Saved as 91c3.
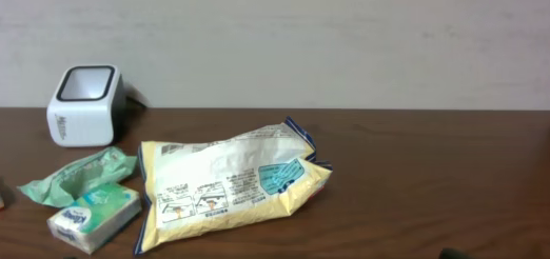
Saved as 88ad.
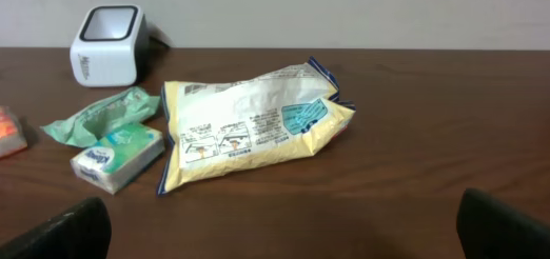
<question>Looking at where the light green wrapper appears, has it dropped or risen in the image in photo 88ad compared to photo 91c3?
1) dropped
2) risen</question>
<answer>2</answer>
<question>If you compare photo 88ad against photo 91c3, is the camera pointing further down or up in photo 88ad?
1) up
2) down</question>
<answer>2</answer>
